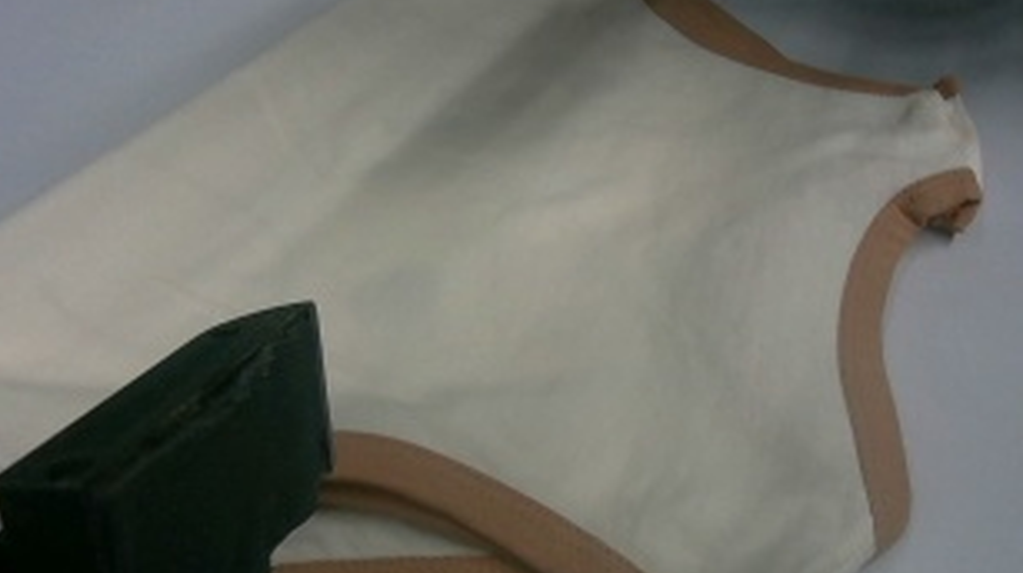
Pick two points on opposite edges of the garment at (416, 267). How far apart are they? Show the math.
Actual span ≈ 24.1 cm
Opposite edges: (50, 191), (882, 364)
Span in pixels = √((882 − 50)² + (364 − 191)²) = 850 px
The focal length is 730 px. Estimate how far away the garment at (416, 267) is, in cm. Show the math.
Distance from the camera = focal length × actual span ÷ span in pixels = 730 × 24.1 ÷ 850 = 20.7 cm
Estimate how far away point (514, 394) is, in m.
0.18
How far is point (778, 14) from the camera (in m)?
0.29
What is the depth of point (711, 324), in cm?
19.3
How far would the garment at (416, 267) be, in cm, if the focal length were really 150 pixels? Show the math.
Distance from the camera = focal length × actual span ÷ span in pixels = 150 × 24.1 ÷ 850 = 4.3 cm
